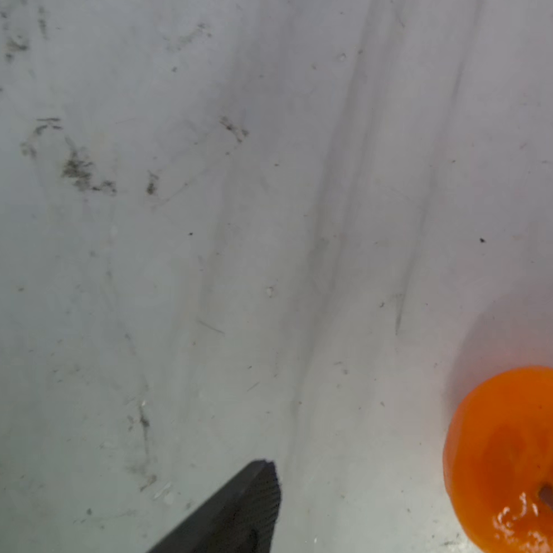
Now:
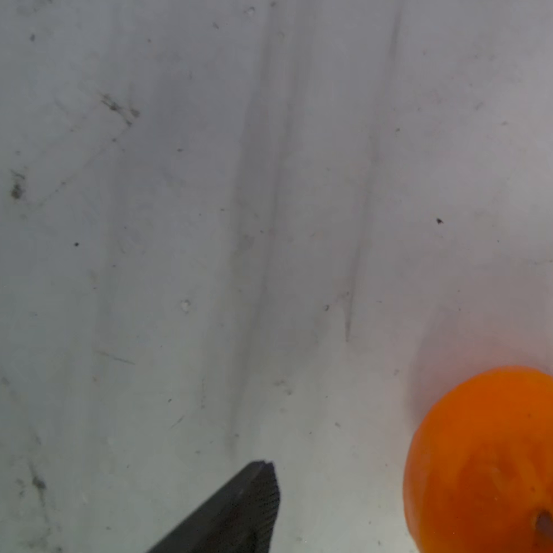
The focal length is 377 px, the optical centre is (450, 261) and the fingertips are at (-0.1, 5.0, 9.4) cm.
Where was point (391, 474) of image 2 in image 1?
[424, 451]
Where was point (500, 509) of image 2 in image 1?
[512, 481]
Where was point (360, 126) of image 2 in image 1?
[422, 155]
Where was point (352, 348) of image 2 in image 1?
[400, 341]
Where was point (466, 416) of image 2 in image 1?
[491, 404]
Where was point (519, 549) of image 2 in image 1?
[525, 515]
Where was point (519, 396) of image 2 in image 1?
[536, 392]
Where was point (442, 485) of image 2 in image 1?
[467, 457]
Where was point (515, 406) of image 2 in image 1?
[533, 399]
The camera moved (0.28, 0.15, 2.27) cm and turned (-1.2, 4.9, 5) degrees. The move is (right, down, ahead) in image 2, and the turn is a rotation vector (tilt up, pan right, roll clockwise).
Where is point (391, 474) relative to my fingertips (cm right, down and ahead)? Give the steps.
Match in image 1: (424, 451)
Lens distortion: small
With the camera's turn undone = (424, 451) rotated by (1.2, -4.9, -5) degrees = (408, 446)
Parallax in y = 446 - 474 = -28 px
Pixels from centre = 446 - 261 = 185 px
Depth = (focal length · move down - pixels from centre · move ahead) / parallax = (377 · 0.15 - 185 · 2.27) / (-28) = (56.55 - 419.95) / (-28) = -363.4 / (-28) = 13.0 cm
Right of the camera ≈ -2.0 cm
Down from the camera ≈ 6.9 cm
Offset = (right, down, depth) - fingertips = (-2.0, 6.9, 13.0) - (-0.1, 5.0, 9.4) = (-1.9, 1.9, 3.6) cm
Between the fingers? no
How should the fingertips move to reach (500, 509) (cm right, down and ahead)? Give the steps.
Match in image 1: (512, 481)
Lens distortion: small
With the camera's turn undone = (512, 481) rotated by (1.2, -4.9, -5) degrees = (497, 463)
Parallax in y = 463 - 509 = -46 px
Pixels from centre = 463 - 261 = 202 px
Depth = (focal length · move down - pixels from centre · move ahead) / parallax = (377 · 0.15 - 202 · 2.27) / (-46) = (56.55 - 458.54) / (-46) = -401.99 / (-46) = 8.7 cm
Right of the camera ≈ 1.2 cm
Down from the camera ≈ 5.4 cm
Offset = (right, down, depth) - fingertips = (1.2, 5.4, 8.7) - (-0.1, 5.0, 9.4) = (1.3, 0.4, -0.7) cm
Between the fingers? yes
